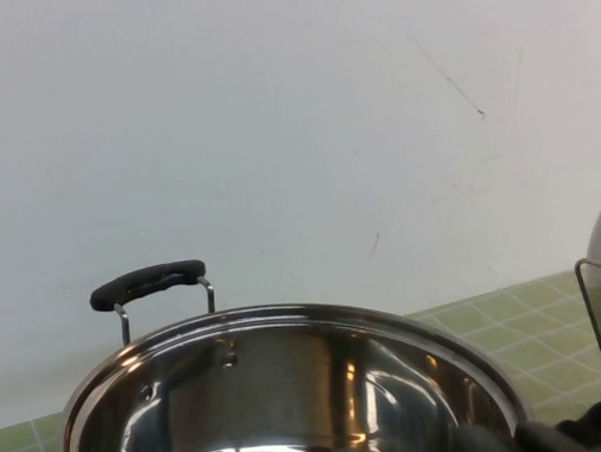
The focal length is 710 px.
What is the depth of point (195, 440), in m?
0.463
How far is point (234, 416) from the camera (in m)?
0.474
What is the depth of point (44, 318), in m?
0.560
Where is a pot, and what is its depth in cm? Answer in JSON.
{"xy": [266, 437], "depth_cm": 48.1}
